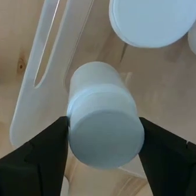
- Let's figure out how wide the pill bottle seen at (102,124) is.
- about 34 mm
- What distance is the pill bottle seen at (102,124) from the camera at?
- about 88 mm
